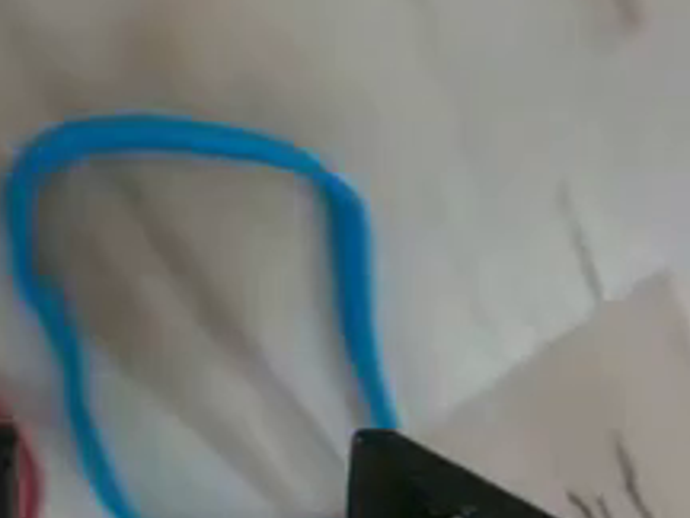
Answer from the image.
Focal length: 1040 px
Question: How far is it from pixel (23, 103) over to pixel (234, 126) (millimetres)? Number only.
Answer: 23

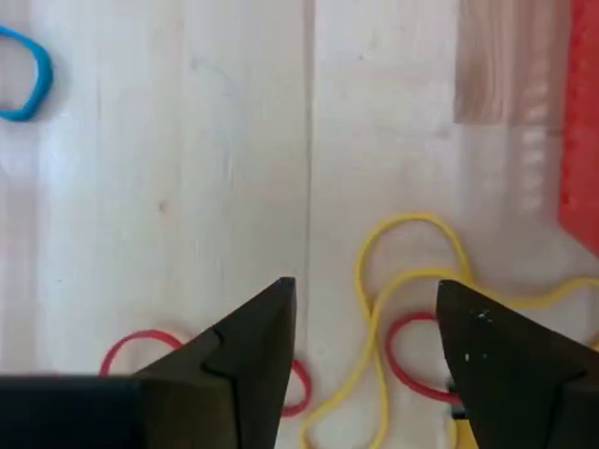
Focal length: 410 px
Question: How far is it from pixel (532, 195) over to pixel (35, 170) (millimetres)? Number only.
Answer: 163

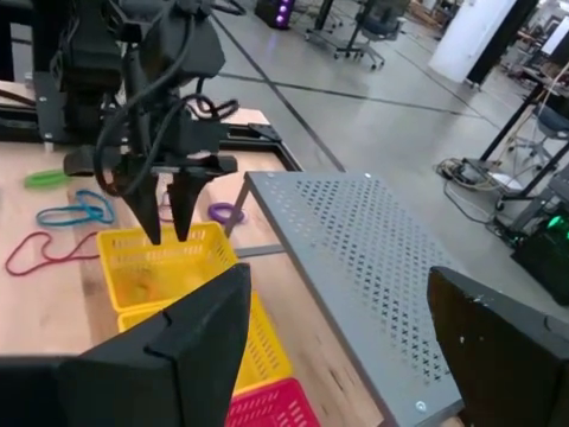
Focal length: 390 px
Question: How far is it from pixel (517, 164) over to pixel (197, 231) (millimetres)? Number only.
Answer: 4003

